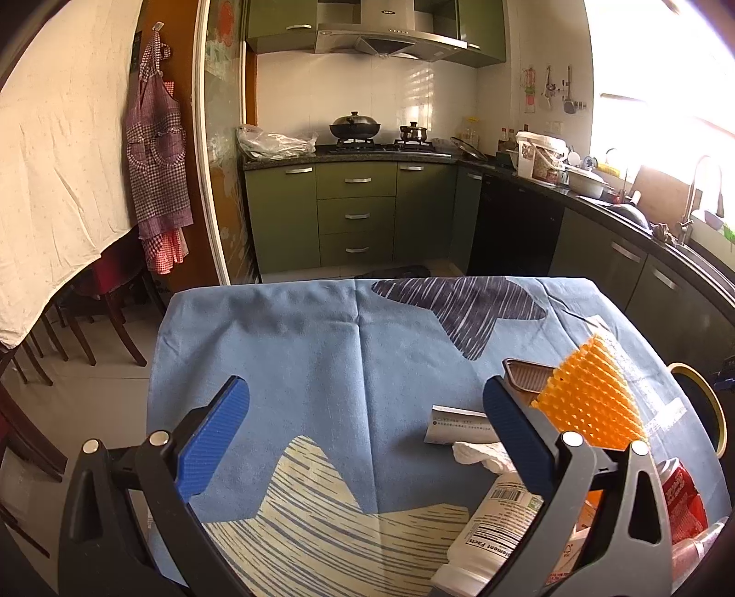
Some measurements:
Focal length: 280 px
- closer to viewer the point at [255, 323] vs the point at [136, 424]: the point at [255, 323]
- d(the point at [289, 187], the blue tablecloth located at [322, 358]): 142.8 centimeters
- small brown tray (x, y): [528, 374]
